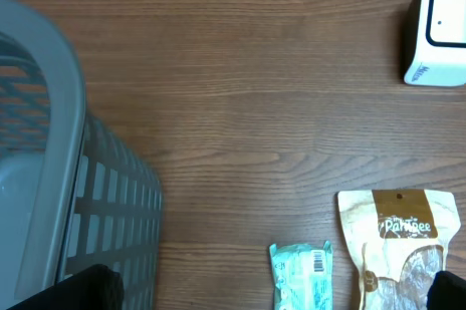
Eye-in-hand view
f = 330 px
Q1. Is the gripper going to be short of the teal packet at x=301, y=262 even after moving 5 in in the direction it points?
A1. yes

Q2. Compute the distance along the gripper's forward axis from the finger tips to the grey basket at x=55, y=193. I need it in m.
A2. 0.042

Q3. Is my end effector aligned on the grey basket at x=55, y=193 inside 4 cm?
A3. no

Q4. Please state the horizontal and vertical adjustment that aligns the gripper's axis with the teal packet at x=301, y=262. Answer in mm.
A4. right: 35, down: 202

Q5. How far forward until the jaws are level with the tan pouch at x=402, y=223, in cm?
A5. 25.2

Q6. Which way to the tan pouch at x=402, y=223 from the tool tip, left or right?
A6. right

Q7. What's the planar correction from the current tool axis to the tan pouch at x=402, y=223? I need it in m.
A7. right: 0.155, down: 0.157

